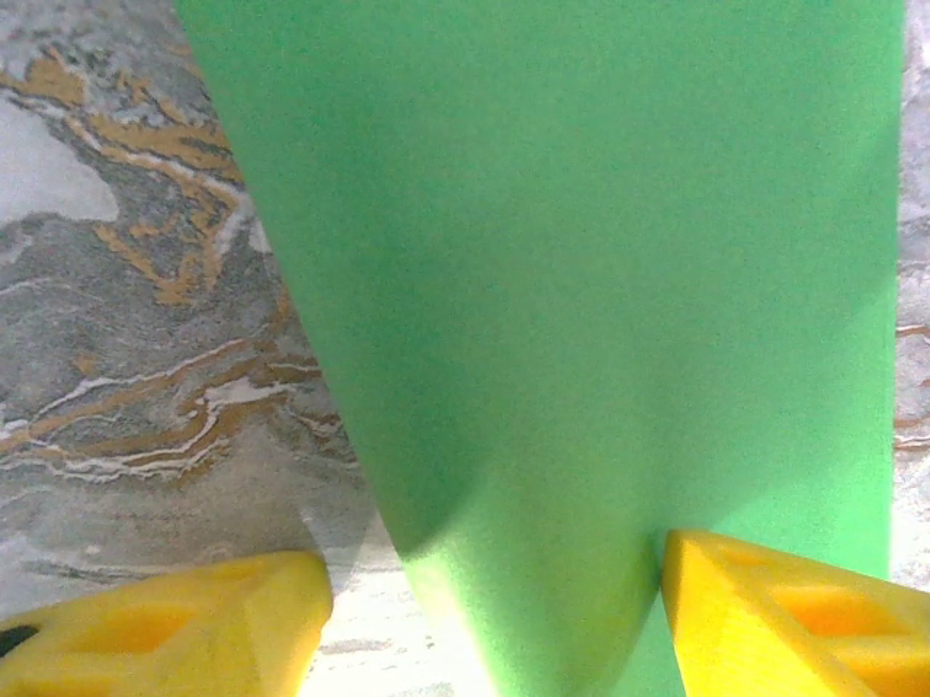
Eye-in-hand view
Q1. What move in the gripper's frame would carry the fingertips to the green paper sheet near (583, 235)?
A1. 14mm right, 52mm up and 7mm forward

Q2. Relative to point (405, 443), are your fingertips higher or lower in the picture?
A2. Lower

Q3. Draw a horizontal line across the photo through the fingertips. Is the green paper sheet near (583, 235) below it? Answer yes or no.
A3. No

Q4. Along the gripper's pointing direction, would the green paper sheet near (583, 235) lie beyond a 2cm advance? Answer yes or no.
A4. No

